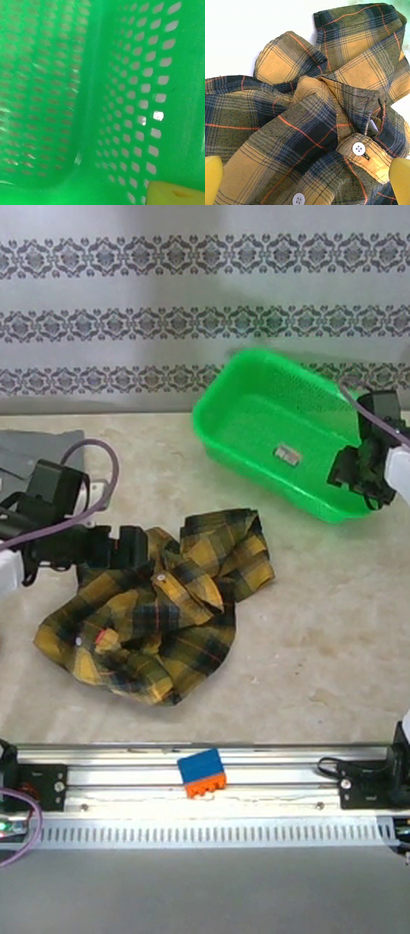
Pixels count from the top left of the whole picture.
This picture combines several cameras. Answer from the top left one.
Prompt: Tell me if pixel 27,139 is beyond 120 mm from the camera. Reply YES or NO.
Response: YES.

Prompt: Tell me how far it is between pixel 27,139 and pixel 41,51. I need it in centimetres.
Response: Looks like 6.4 cm.

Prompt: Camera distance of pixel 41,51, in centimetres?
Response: Pixel 41,51 sits about 17.7 cm away.

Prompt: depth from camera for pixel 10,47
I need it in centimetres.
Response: Looks like 17.4 cm.

